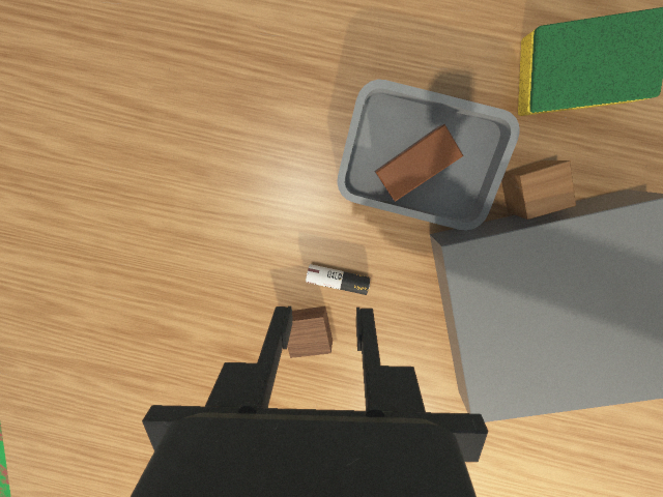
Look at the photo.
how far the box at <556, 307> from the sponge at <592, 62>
Straight line: 21.5 cm.
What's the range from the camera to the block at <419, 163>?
About 28.8 cm from the camera.
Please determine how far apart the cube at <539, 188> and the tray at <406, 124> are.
Around 13.5 cm.
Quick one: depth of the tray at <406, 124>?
It's 30.7 cm away.
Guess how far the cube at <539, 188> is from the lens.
Looks like 27.7 cm.
